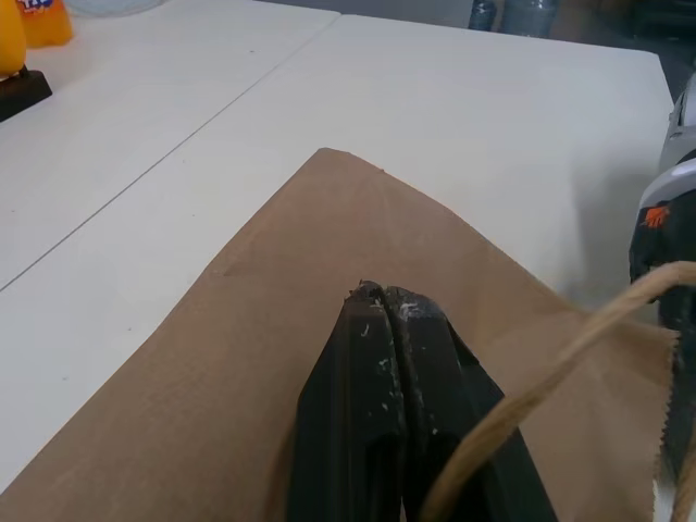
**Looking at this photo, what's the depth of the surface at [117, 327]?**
209 mm.

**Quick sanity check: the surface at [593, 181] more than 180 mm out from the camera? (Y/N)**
Y.

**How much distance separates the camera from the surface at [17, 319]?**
209 mm.

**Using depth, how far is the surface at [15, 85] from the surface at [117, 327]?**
294 mm.

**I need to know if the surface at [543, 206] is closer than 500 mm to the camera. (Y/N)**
Y.

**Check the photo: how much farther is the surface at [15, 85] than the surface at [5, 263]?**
126 mm.

